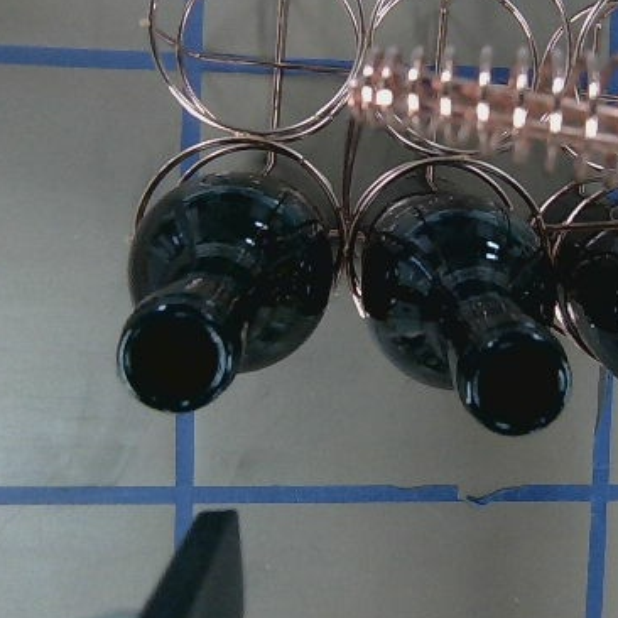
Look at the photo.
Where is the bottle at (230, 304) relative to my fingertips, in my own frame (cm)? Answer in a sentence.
The gripper-frame move from the fingertips to the bottle at (230, 304) is 5.7 cm left, 3.8 cm up and 3.5 cm forward.

